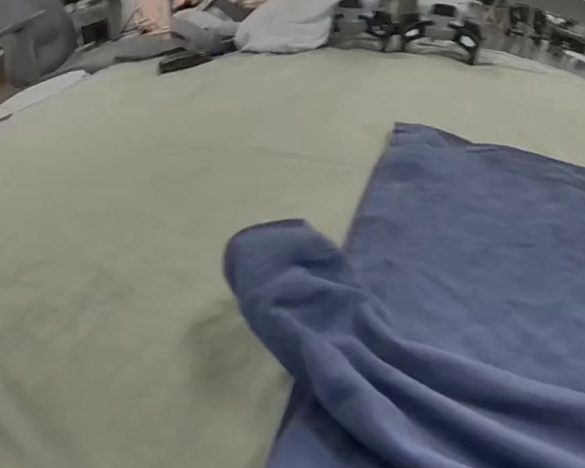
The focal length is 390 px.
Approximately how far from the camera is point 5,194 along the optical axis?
24.9 cm

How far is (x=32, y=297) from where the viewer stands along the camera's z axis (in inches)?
5.85

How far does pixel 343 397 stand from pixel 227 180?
0.134 metres

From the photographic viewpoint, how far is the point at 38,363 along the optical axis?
118 mm

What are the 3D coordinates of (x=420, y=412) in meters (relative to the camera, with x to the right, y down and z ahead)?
(0.045, 0.061, 0.118)

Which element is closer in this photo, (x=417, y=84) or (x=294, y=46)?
(x=417, y=84)

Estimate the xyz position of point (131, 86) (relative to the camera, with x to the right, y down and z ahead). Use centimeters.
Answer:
(-20.5, -20.1, 46.3)

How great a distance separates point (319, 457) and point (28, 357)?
117mm

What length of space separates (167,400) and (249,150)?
17.1cm

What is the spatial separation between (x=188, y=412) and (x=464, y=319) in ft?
0.318

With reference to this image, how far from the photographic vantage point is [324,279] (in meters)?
0.158

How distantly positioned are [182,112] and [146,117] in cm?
3.4

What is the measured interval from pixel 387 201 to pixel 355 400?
4.01 inches

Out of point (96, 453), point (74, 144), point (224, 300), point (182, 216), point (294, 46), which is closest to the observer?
point (96, 453)

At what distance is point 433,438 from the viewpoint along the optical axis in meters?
0.113

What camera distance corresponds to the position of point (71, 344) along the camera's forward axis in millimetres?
125

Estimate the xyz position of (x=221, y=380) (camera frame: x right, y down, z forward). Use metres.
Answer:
(-0.022, 0.043, 0.110)

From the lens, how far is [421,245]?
0.158m

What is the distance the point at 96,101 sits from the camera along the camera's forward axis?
17.00 inches

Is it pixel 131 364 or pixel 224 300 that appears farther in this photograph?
pixel 224 300

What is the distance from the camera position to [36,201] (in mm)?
226

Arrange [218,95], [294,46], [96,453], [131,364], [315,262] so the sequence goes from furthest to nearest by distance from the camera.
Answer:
[294,46] > [218,95] > [315,262] > [131,364] > [96,453]

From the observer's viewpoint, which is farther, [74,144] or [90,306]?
[74,144]
